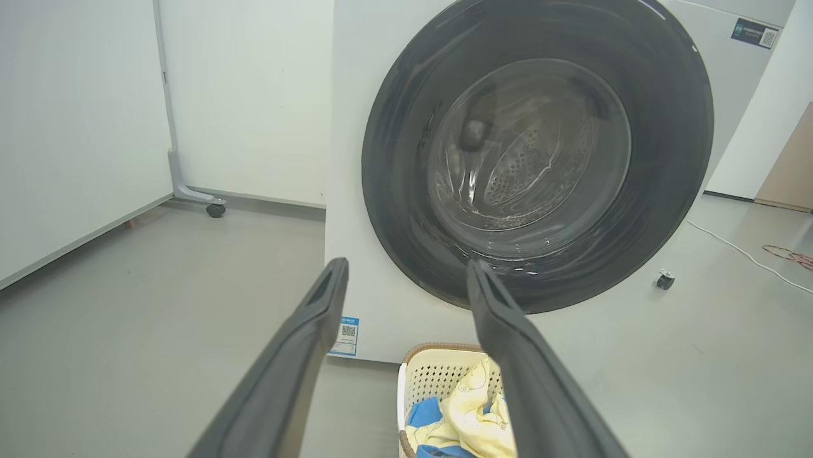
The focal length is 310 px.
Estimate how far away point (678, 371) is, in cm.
78.9
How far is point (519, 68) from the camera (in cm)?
42.1
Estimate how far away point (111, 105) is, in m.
0.84
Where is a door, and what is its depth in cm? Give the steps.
Position in the image: (667, 191)
Edge pixels: (361, 157), (709, 157)
Size in the image = 709 − 361 = 348 px
True size ≈ 47.7 cm
Distance from the camera = focal length × true size / size in the image = 310 × 47.7 / 348 = 42.5 cm
